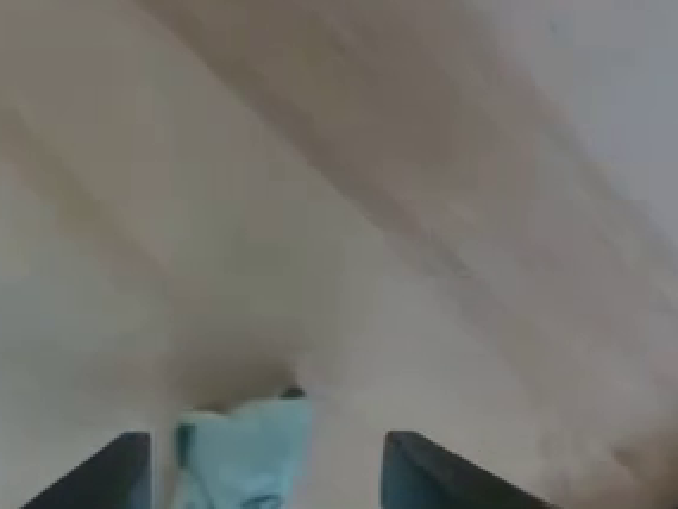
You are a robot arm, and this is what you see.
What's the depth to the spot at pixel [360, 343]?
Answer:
11.6 cm.
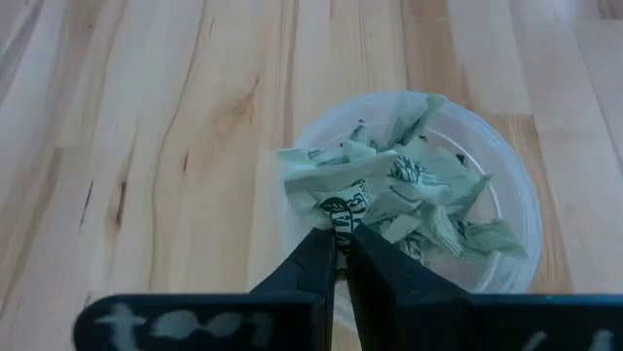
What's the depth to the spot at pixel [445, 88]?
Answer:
20.9 cm.
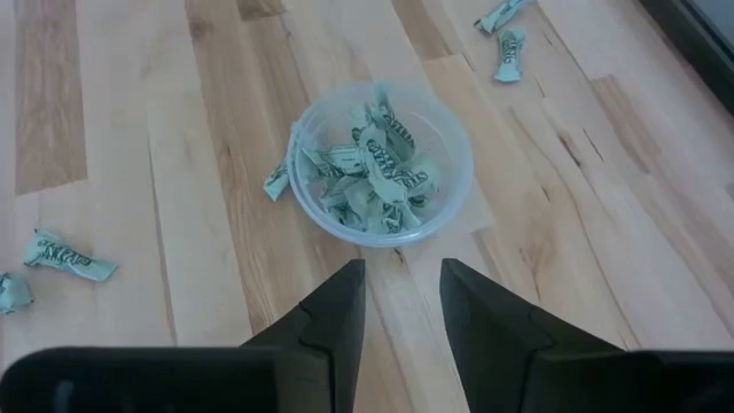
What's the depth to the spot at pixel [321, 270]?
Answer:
24.2 cm.
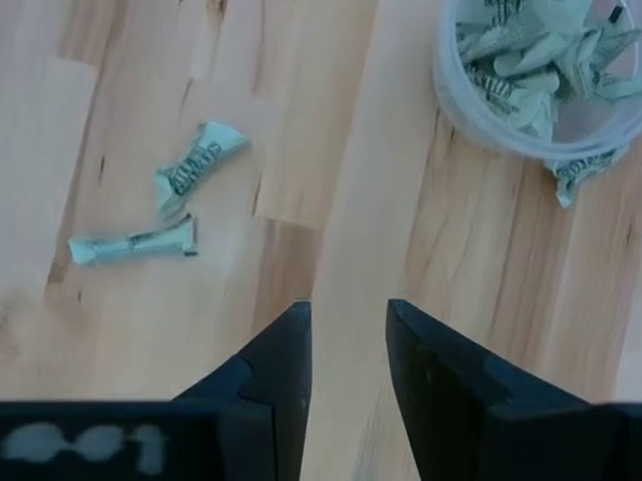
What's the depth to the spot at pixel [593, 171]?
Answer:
23.3 cm.
